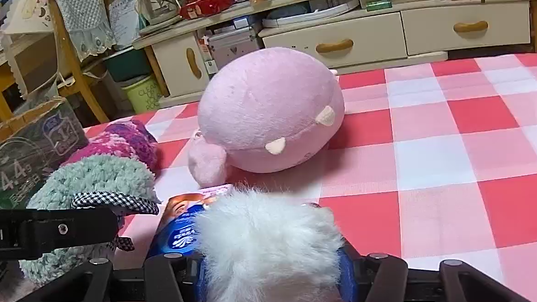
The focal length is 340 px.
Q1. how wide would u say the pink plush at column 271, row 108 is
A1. Something like 10.5 cm.

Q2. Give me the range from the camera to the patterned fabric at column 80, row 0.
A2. Roughly 132.9 cm.

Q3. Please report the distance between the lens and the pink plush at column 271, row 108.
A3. Estimated at 22.3 cm.

